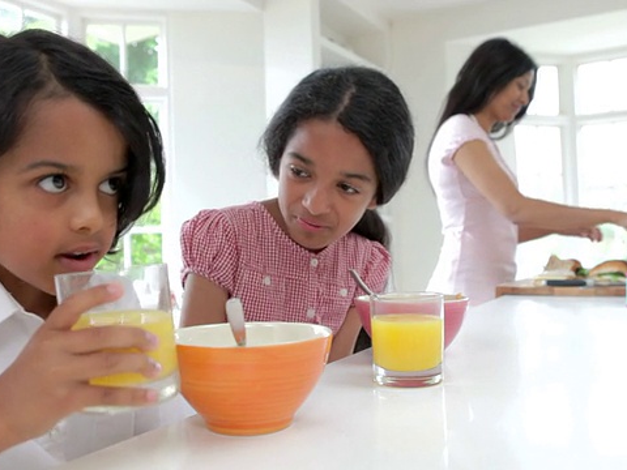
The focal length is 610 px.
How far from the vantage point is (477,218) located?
1.99m

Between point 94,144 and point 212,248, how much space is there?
1.62 feet

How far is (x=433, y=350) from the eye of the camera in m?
0.71

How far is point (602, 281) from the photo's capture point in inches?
67.4

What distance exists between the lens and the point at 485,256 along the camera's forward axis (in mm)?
1996

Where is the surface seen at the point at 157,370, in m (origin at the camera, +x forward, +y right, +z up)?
(0.46, -0.12, -0.10)

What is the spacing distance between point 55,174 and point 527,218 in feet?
4.97

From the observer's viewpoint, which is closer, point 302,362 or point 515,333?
point 302,362

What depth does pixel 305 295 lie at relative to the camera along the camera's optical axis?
1.24 metres

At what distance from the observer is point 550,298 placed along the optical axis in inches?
63.3

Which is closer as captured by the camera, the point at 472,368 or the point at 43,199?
the point at 43,199

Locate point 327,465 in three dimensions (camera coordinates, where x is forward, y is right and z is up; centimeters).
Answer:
(47, 1, -18)

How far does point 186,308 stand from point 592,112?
5.11 m

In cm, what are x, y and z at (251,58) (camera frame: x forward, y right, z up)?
(387, -39, 112)

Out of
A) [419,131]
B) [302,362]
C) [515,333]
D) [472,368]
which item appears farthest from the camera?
[419,131]

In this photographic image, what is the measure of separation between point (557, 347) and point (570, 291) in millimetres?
786

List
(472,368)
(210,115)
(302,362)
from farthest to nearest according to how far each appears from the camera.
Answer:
(210,115) > (472,368) > (302,362)

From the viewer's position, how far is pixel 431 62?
184 inches

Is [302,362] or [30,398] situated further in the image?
[302,362]

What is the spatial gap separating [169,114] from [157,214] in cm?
65

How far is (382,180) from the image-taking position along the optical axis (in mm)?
1117

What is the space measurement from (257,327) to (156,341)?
0.19 m

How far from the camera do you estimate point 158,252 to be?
393cm
